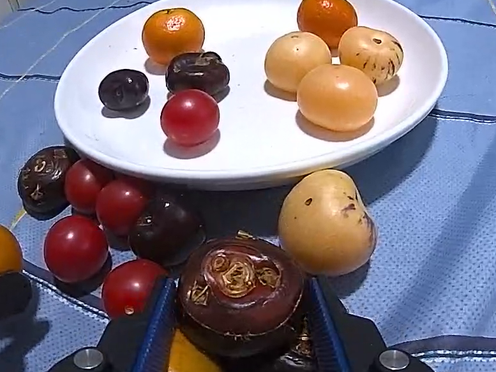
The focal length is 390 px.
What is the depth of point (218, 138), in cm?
22.0
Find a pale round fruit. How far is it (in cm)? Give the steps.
Location: (299, 52)
Endpoints: (268, 80), (320, 37)
Size in the image = sqrt((320 - 268)^2 + (80 - 37)^2) = 67 px
True size ≈ 4.2 cm
Distance = focal length * true size / size in the image = 390 * 4.2 / 67 = 24.4 cm
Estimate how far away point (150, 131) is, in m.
0.232
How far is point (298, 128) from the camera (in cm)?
21.7
